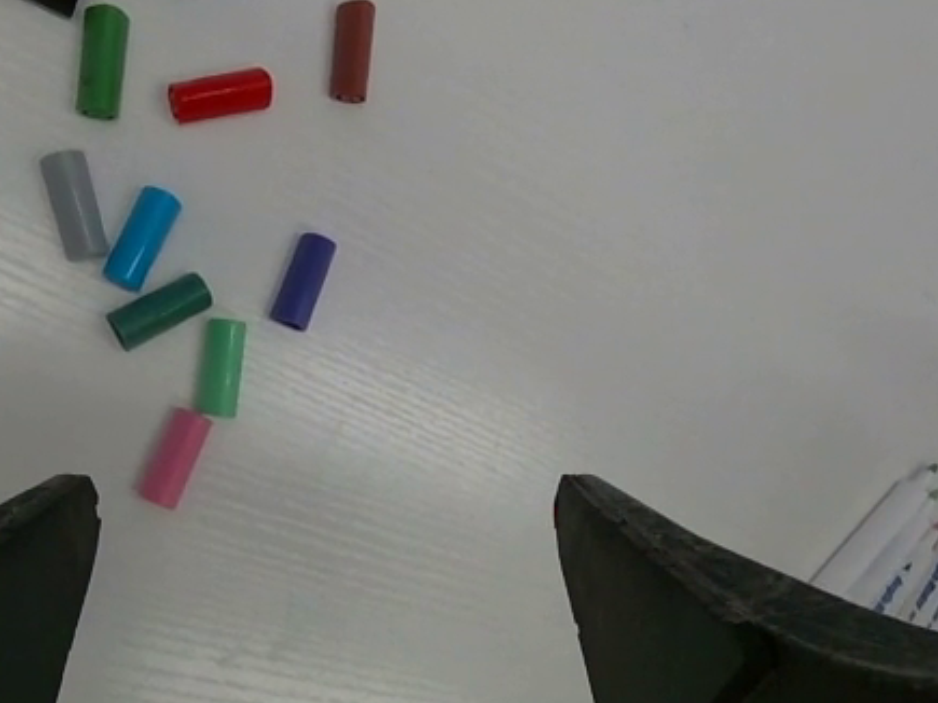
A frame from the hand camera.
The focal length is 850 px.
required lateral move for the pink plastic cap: Left.
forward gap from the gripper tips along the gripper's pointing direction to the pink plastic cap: 7cm.
